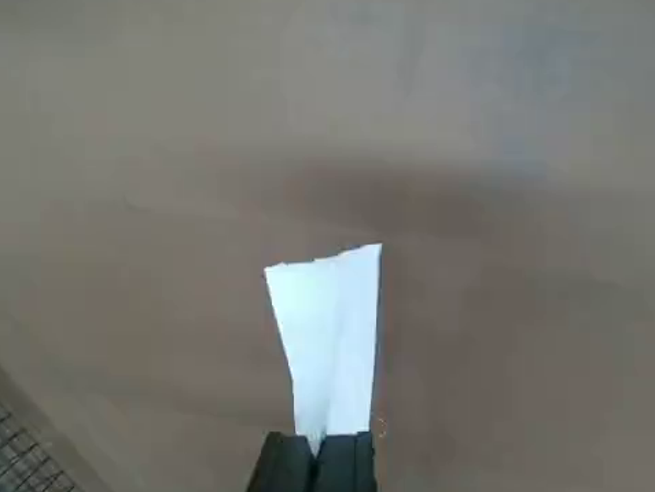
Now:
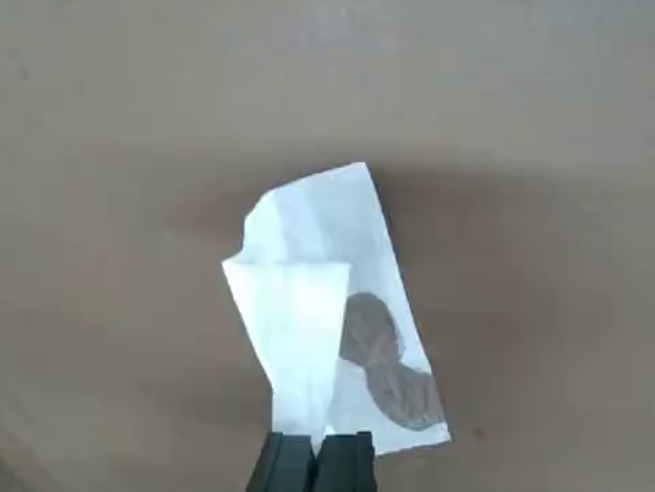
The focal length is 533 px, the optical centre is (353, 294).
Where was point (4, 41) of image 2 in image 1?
[118, 186]
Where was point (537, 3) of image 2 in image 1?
[461, 186]
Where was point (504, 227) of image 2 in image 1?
[441, 321]
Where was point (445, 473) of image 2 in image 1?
[401, 483]
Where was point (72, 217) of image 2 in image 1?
[152, 297]
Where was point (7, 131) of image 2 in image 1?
[114, 240]
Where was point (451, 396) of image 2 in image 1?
[405, 430]
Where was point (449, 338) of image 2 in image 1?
[404, 391]
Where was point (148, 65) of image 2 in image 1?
[211, 206]
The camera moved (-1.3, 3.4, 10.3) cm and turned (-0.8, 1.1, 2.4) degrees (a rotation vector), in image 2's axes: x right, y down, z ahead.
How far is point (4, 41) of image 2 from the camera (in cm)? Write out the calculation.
Same point in image 1: (118, 186)
Lens distortion: small
Corrected for the turn = (118, 186) rotated by (0.8, -1.1, -2.4) degrees = (100, 188)
Parallax in y = 188 - 41 = 147 px
Pixels from centre = 188 - 294 = -106 px
Depth = (focal length * move down - pixels from centre * move ahead) / parallax = (533 * 3.4 - (-106) * 10.3) / 147 = (1812.2 - (-1091.8)) / 147 = 2904 / 147 = 19.8 cm
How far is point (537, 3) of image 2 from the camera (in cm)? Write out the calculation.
Same point in image 1: (461, 186)
Lens distortion: small
Corrected for the turn = (461, 186) rotated by (0.8, -1.1, -2.4) degrees = (446, 174)
Parallax in y = 174 - 3 = 171 px
Pixels from centre = 174 - 294 = -120 px
Depth = (focal length * move down - pixels from centre * move ahead) / parallax = (533 * 3.4 - (-120) * 10.3) / 171 = (1812.2 - (-1236)) / 171 = 3048.2 / 171 = 17.8 cm
